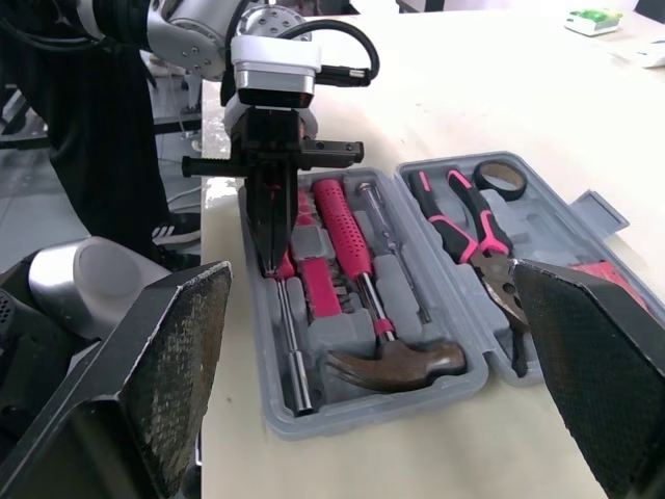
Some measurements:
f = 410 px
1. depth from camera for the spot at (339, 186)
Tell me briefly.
The range from the camera to the spot at (339, 186) is 33.2 centimetres.
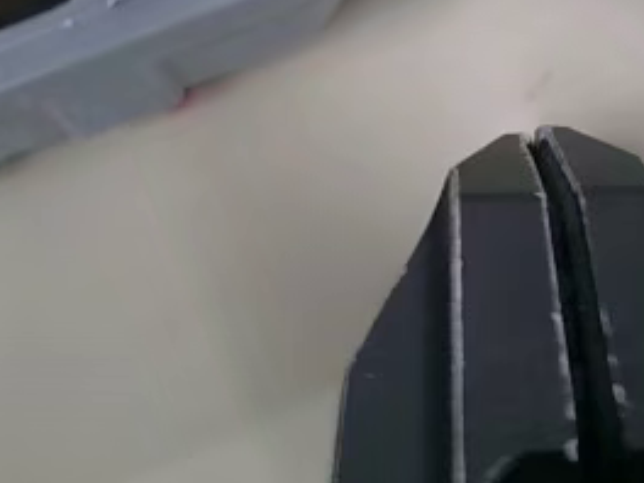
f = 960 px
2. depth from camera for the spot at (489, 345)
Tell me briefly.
The range from the camera to the spot at (489, 345) is 6.4 centimetres.
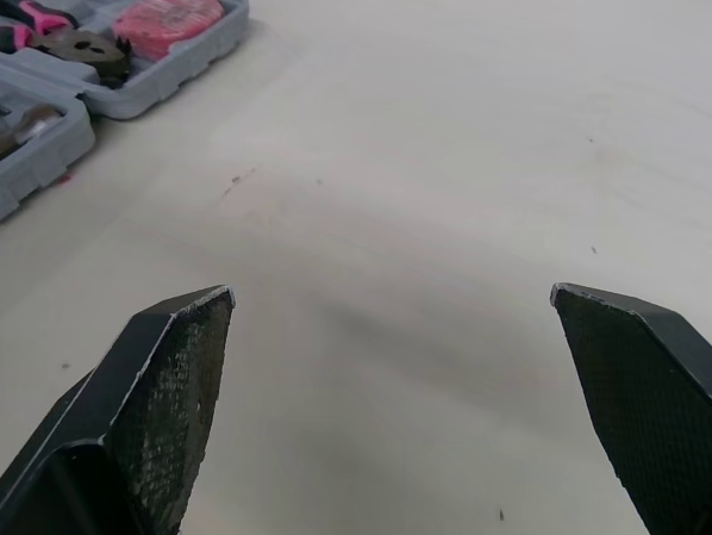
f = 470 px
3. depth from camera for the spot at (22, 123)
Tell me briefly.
The range from the camera to the spot at (22, 123) is 21.3 centimetres.
